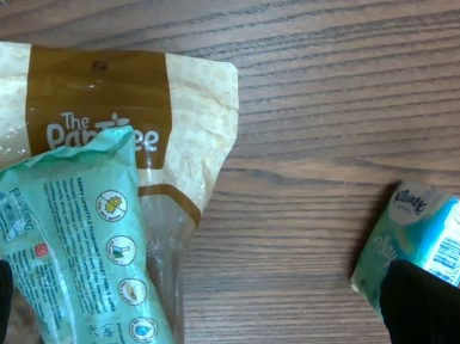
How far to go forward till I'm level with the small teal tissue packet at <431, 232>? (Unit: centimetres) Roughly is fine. Roughly 8 cm.
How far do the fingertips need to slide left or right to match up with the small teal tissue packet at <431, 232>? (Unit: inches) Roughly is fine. Right: 5 in.
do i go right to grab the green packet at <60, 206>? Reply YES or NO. NO.
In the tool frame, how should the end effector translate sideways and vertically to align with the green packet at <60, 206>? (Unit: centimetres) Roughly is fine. Left: 5 cm; down: 2 cm.
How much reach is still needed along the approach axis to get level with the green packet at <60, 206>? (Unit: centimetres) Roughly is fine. Roughly 6 cm.
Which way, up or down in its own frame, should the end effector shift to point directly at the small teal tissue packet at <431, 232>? Down.
